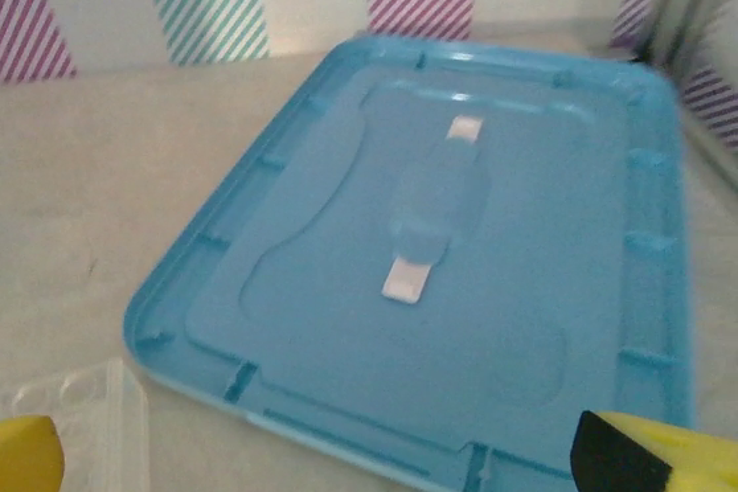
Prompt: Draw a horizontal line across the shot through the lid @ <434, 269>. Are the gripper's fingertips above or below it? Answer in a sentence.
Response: In the shot, the gripper's fingertips are below the lid @ <434, 269>.

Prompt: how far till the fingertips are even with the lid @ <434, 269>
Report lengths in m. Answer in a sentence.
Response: Only counting the approach direction, the lid @ <434, 269> is forward of the fingertip plane by 0.169 m.

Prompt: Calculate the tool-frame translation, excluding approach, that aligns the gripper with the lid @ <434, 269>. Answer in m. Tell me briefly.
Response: You'd move 0.063 m to the right and 0.058 m down.

